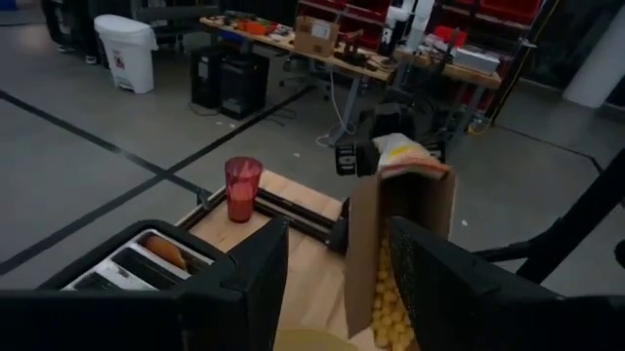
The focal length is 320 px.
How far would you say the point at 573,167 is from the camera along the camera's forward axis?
3734 mm

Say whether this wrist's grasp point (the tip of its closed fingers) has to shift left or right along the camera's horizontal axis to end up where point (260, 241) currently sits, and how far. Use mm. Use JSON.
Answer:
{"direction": "left", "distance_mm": 24}

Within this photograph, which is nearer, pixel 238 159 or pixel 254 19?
pixel 238 159

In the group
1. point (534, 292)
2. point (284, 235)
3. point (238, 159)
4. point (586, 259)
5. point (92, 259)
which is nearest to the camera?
point (534, 292)

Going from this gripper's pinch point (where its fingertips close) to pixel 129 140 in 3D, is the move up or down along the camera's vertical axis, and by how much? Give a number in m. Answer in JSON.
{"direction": "up", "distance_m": 0.305}

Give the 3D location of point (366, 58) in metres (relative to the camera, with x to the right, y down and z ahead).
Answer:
(0.476, -1.100, 2.871)

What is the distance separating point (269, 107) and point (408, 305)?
11.352 ft

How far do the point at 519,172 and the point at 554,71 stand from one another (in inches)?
115.22

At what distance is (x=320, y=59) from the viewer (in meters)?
2.784

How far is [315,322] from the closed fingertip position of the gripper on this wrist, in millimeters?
595

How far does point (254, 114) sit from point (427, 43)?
1730 millimetres

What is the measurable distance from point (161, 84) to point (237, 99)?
93.2cm

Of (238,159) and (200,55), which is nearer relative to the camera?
(238,159)

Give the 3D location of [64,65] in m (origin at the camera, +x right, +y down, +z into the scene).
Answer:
(-2.524, -1.143, 3.162)

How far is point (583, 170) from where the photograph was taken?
12.152 ft

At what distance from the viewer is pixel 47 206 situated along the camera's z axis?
67.79 inches

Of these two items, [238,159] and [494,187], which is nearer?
[238,159]

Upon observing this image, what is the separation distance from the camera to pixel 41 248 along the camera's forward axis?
1.510 meters

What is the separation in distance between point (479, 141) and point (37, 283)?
13.504ft

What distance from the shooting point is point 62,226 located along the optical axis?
1637mm

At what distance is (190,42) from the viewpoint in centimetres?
406.8

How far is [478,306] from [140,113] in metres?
3.147

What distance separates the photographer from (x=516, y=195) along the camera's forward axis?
2.903m

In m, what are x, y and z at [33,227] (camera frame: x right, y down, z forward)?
(-1.433, 0.251, 1.596)

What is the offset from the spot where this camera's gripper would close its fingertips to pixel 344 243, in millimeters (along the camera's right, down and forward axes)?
(64, 142, 677)

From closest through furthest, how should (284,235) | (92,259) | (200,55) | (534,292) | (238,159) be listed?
(534,292) < (284,235) < (92,259) < (238,159) < (200,55)

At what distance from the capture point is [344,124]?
314.6 cm
